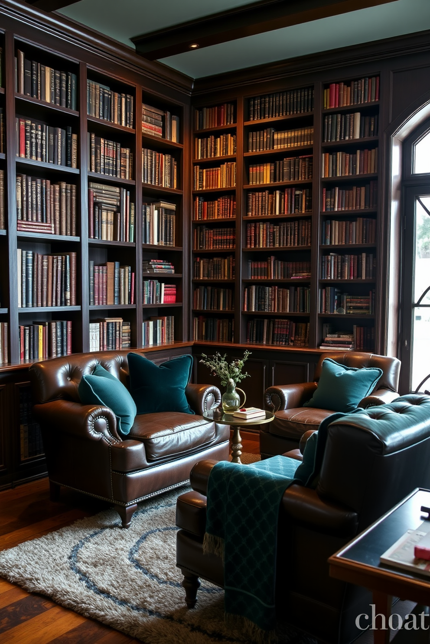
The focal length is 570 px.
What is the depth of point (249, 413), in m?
3.658
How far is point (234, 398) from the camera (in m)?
3.781
